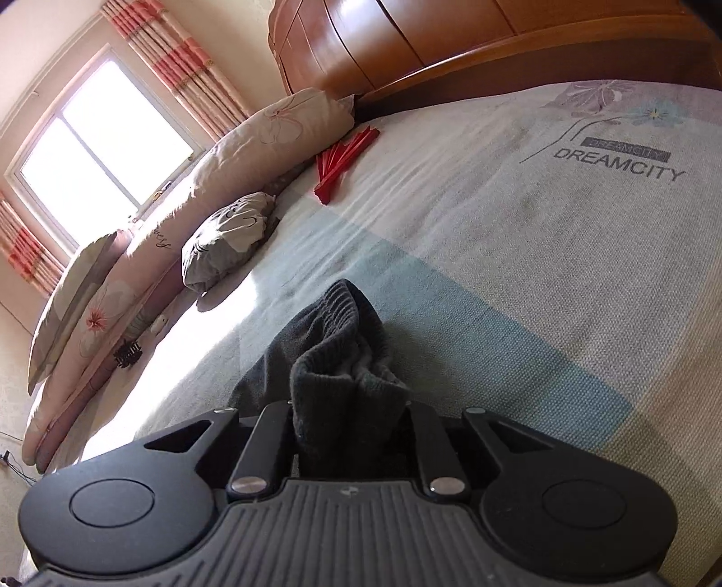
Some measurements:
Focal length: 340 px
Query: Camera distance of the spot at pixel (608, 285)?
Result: 0.115 m, roughly.
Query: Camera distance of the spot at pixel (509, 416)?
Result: 0.116 m, roughly.
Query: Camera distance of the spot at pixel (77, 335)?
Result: 0.776 m, roughly.
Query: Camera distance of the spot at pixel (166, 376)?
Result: 0.444 m, roughly.
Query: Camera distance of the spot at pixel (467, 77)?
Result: 0.429 m, roughly.
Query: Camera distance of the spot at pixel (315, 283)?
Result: 0.319 m, roughly.
